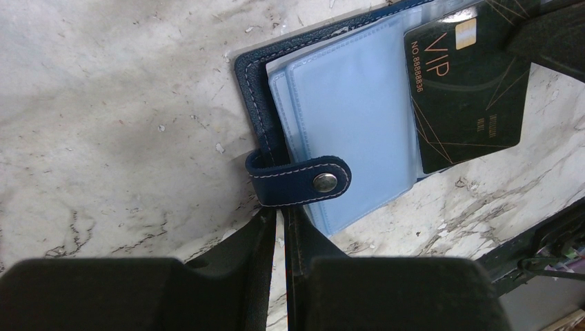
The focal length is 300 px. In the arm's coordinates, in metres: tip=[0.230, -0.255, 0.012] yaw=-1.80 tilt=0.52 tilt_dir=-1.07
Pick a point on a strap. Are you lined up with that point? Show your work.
Strap: pixel (296, 185)
Spot straight below the gripper: (278, 203)
Offset right in the image ≈ -0.001 m
Offset up in the image ≈ 0.026 m
Image right, in the arm's axes = (cos(yaw), sin(yaw)) = (cos(-1.80), sin(-1.80)) = (-0.227, -0.974)
Image up, in the arm's axes = (-sin(yaw), cos(yaw)) = (0.974, -0.227)
Move = offset right × image right + offset up × image up = -0.001 × (-0.227, -0.974) + 0.026 × (0.974, -0.227) = (0.026, -0.005) m
Target = tip + move = (0.230, -0.255) + (0.026, -0.005) = (0.256, -0.260) m
Length of the move = √(0.026² + (-0.005)²) = 0.026 m
Lined up (within 0.02 m)? 0.026 ≥ 0.02, so no
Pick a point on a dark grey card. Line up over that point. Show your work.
Dark grey card: pixel (469, 89)
Spot straight below the gripper: (278, 203)
Offset right in the image ≈ 0.090 m
Offset up in the image ≈ 0.053 m
Image right, in the arm's axes = (cos(yaw), sin(yaw)) = (cos(-1.80), sin(-1.80)) = (-0.227, -0.974)
Image up, in the arm's axes = (-sin(yaw), cos(yaw)) = (0.974, -0.227)
Move = offset right × image right + offset up × image up = 0.090 × (-0.227, -0.974) + 0.053 × (0.974, -0.227) = (0.031, -0.100) m
Target = tip + move = (0.230, -0.255) + (0.031, -0.100) = (0.261, -0.355) m
Length of the move = √(0.031² + (-0.100)²) = 0.105 m
Lined up before moving (within 0.02 m)? 0.105 ≥ 0.02, so no
